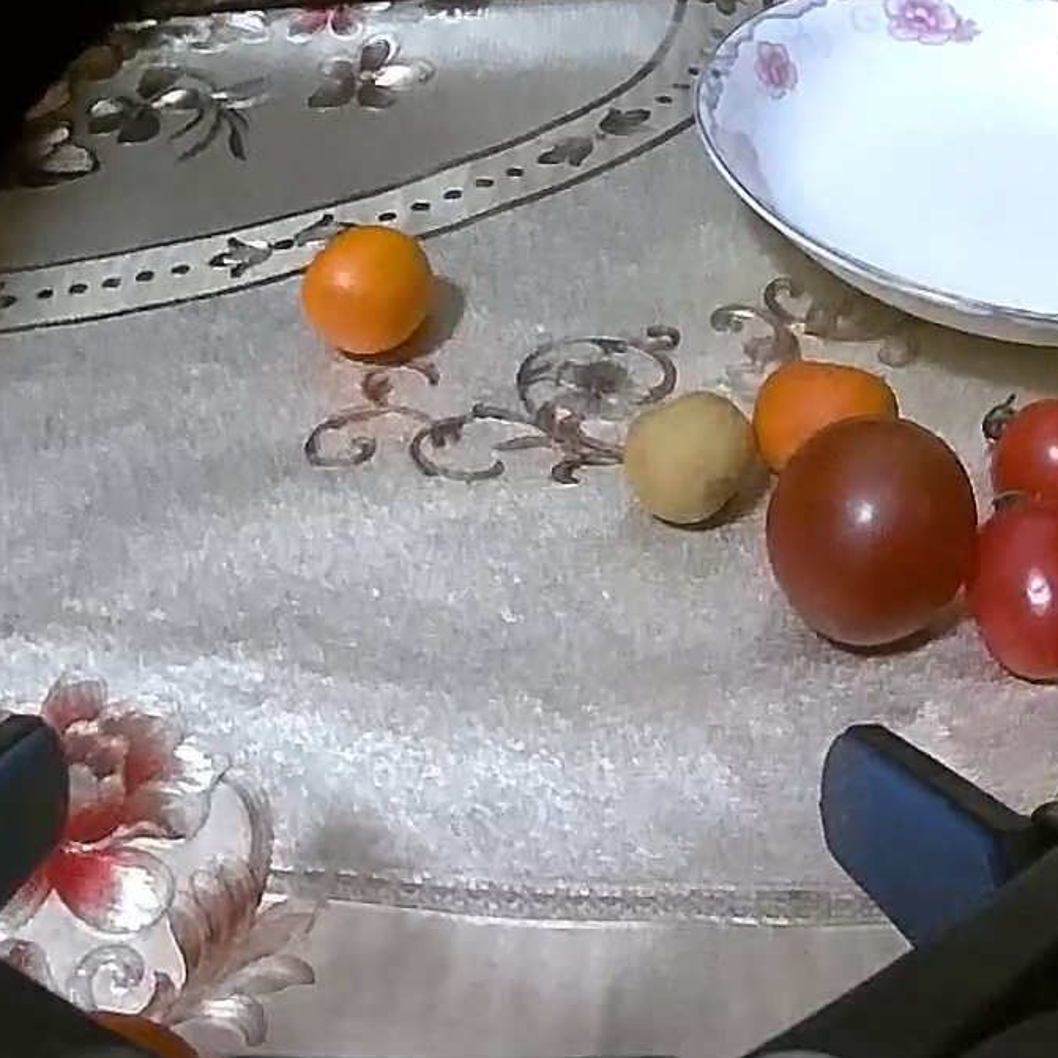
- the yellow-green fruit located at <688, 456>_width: 3 centimetres
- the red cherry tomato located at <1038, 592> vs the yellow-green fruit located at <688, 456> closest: The red cherry tomato
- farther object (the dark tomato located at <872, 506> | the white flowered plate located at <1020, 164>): The white flowered plate
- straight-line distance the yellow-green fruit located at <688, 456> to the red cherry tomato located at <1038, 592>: 8 centimetres
